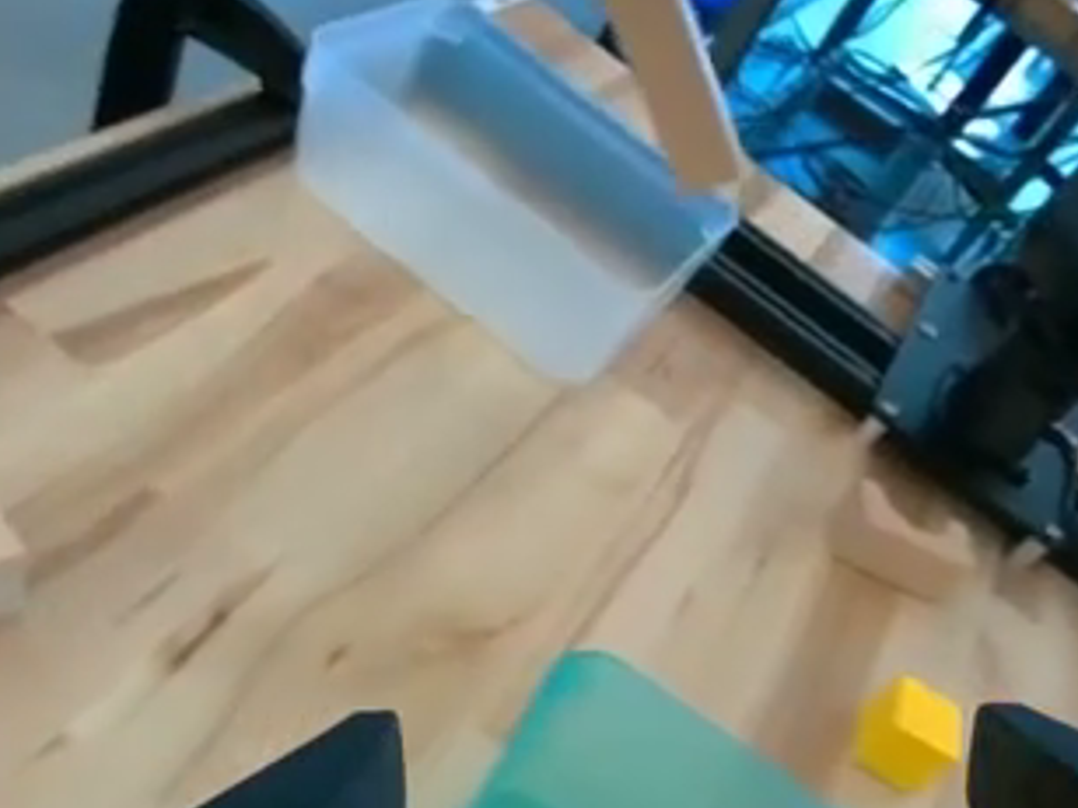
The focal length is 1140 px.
Hey, how wide's the yellow block?

4.1 centimeters

distance from camera to the yellow block?

44.3 centimeters

